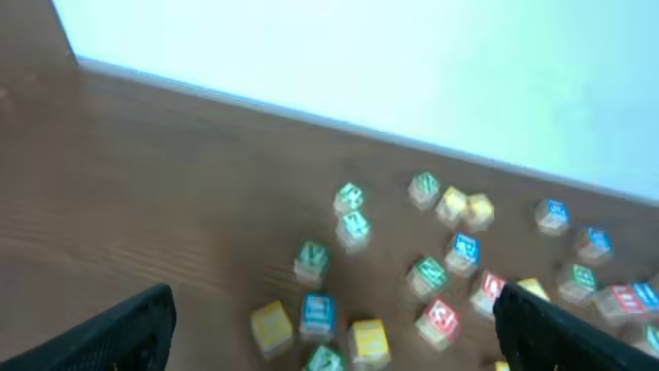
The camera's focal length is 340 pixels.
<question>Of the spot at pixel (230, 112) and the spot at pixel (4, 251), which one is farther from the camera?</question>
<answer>The spot at pixel (230, 112)</answer>
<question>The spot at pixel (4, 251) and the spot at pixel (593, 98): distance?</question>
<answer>Roughly 76.7 cm</answer>
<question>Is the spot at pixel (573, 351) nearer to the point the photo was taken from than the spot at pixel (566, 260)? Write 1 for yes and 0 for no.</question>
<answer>1</answer>
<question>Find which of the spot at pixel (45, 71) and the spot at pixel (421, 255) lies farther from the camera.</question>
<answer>The spot at pixel (45, 71)</answer>
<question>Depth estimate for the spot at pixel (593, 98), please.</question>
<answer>Roughly 49.0 cm</answer>
